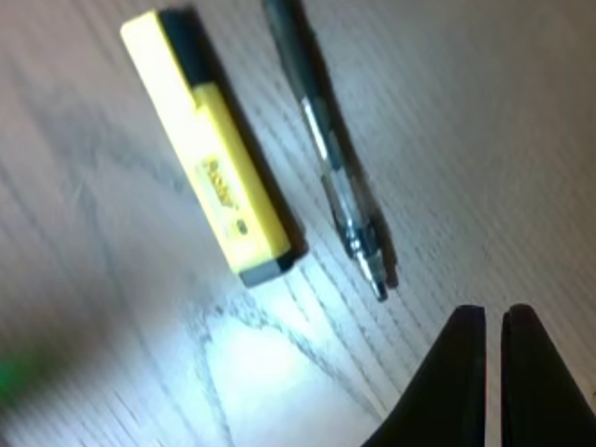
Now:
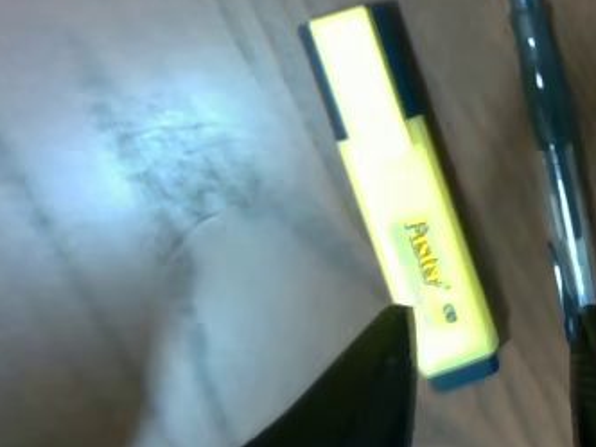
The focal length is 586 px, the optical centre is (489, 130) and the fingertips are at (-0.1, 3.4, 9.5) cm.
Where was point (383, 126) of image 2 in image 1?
[176, 93]
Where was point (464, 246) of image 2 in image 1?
[252, 178]
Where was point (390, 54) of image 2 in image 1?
[175, 42]
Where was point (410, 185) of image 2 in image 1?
[203, 135]
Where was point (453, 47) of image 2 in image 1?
[233, 33]
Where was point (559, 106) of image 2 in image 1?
[305, 69]
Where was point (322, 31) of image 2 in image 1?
[127, 31]
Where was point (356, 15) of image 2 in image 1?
[149, 17]
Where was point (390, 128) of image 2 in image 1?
[179, 94]
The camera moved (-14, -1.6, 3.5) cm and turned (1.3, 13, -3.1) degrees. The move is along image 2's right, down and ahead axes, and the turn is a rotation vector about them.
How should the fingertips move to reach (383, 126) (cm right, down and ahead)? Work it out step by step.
Match in image 1: (176, 93)
Lens distortion: small
With the camera's turn undone = (176, 93) rotated by (-1.3, -13, 3.1) degrees = (-19, 78)
Shift in x = -19 - 383 = -402 px
Pixels from centre = -19 - 489 = -508 px
Depth = (focal length × move right - pixels from centre × move ahead) / shift = (586 × (-14) - (-508) × 3.5) / (-402) = (-8204 - (-1778)) / (-402) = -6426 / (-402) = 16.0 cm
Right of the camera = (x - centre x) × depth / focal length = (383 - 489) × 16.0 / 586 = -2.9 cm
Down from the camera = (y - centre y) × depth / focal length = (126 - 130) × 16.0 / 586 = -0.1 cm
Offset = (right, down, depth) - fingertips = (-2.9, -0.1, 16.0) - (-0.1, 3.4, 9.5) = (-2.8, -3.5, 6.5) cm
Between the fingers? no
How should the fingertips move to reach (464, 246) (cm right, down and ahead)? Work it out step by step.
Match in image 1: (252, 178)
Lens distortion: small
With the camera's turn undone = (252, 178) rotated by (-1.3, -13, 3.1) degrees = (75, 180)
Shift in x = 75 - 464 = -389 px
Pixels from centre = 75 - 489 = -414 px
Depth = (focal length × move right - pixels from centre × move ahead) / shift = (586 × (-14) - (-414) × 3.5) / (-389) = (-8204 - (-1449)) / (-389) = -6755 / (-389) = 17.4 cm
Right of the camera = (x - centre x) × depth / focal length = (464 - 489) × 17.4 / 586 = -0.7 cm
Down from the camera = (y - centre y) × depth / focal length = (246 - 130) × 17.4 / 586 = 3.4 cm
Offset = (right, down, depth) - fingertips = (-0.7, 3.4, 17.4) - (-0.1, 3.4, 9.5) = (-0.6, 0.0, 7.9) cm
Between the fingers? no
